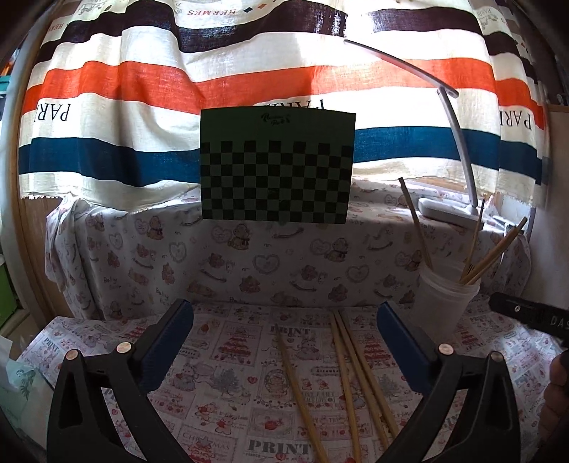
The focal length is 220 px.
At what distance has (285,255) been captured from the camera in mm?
293

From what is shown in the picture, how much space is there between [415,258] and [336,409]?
24.6 cm

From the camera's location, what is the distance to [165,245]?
0.960 feet

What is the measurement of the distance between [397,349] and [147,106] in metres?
0.373

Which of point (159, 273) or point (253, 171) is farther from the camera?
point (159, 273)

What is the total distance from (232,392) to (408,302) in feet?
1.025

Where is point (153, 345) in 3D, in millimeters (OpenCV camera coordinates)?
(-50, 42, 67)

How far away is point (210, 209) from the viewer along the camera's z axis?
250 millimetres

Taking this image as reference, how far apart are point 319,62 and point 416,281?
0.418 m

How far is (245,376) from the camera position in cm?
20.2

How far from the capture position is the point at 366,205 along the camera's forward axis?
35.4 centimetres

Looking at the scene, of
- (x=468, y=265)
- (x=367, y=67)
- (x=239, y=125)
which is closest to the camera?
(x=239, y=125)

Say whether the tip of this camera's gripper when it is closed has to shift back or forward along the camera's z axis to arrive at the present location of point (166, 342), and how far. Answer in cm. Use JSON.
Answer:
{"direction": "back", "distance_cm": 5.5}

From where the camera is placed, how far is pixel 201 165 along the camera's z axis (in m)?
0.228

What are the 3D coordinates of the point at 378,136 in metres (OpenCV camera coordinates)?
(0.173, -0.184, 0.341)

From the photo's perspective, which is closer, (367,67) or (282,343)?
(282,343)

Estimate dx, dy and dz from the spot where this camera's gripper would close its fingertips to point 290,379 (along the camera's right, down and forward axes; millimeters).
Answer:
(8, 116, 67)

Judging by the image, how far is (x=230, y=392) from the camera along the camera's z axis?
17.9cm

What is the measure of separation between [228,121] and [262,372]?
278 mm

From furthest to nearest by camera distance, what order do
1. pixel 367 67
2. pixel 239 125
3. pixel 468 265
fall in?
1. pixel 367 67
2. pixel 468 265
3. pixel 239 125

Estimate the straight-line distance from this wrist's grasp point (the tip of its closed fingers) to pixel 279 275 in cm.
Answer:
17.5

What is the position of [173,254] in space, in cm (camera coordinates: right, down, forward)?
(-16.2, 2.4, 29.3)

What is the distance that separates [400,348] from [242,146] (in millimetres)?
227

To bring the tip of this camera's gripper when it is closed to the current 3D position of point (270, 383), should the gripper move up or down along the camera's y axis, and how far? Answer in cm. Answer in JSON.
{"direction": "down", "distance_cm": 12.0}

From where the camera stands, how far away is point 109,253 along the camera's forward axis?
30.0 centimetres

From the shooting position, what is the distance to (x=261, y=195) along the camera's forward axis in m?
0.243

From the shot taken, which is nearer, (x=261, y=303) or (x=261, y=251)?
(x=261, y=251)
